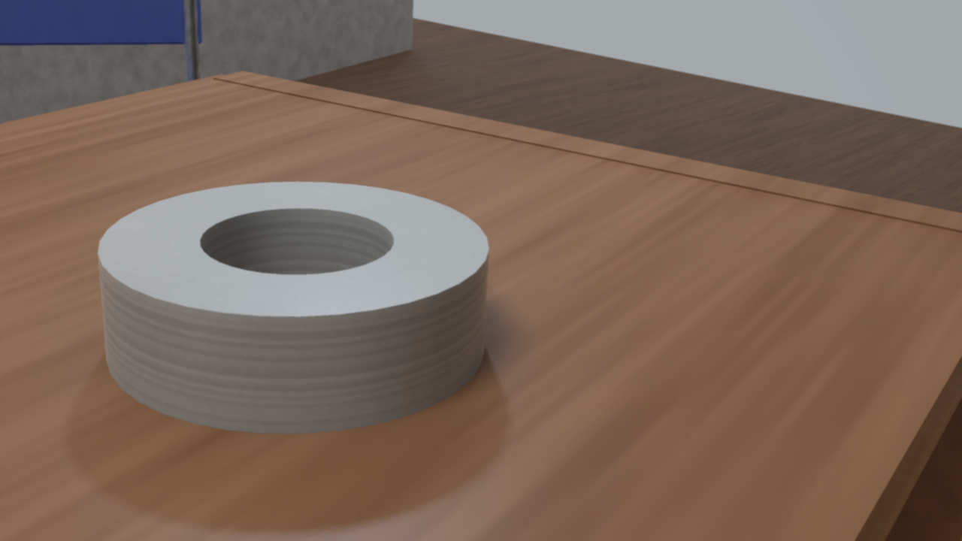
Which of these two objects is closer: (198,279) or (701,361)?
(198,279)

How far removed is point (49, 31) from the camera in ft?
7.137

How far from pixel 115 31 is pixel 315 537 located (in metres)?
2.213

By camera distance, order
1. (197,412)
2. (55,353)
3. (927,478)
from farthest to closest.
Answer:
1. (927,478)
2. (55,353)
3. (197,412)

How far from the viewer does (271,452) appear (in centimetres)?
16.9

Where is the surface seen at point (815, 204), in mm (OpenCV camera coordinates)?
(83, -16, 291)

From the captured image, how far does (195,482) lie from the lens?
0.161 meters

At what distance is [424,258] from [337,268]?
2.9cm

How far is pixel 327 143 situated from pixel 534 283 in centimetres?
10.9

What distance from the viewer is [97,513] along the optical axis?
0.153 metres

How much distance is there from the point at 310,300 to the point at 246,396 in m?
0.017

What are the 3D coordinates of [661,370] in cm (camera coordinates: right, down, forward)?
(3.1, 1.7, 20.0)

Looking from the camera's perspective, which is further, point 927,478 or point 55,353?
point 927,478

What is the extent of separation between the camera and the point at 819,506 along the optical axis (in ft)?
0.534

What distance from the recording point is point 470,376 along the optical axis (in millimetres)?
193

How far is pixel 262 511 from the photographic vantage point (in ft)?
0.510

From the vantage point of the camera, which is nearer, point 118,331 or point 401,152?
point 118,331

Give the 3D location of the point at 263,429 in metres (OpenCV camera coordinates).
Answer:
(-0.032, 0.023, 0.174)

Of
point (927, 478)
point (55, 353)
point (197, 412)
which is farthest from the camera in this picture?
point (927, 478)

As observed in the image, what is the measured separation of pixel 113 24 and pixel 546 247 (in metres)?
2.118

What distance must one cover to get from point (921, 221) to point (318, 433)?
0.170m

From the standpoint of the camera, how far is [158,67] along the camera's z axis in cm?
403.4

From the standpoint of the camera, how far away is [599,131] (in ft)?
13.695
